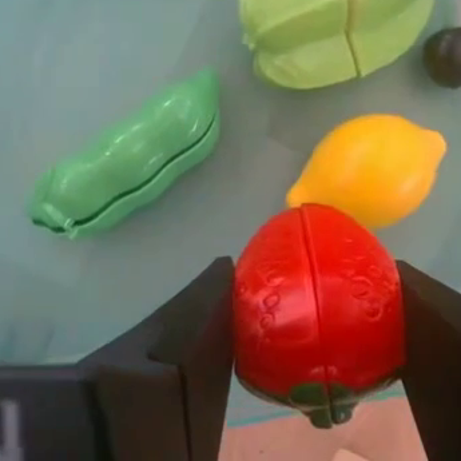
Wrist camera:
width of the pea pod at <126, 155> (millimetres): 31
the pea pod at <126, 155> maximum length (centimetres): 8.1
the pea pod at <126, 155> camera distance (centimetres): 15.7
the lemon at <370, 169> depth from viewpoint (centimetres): 15.1
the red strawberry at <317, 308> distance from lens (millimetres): 81
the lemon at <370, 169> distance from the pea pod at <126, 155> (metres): 0.088
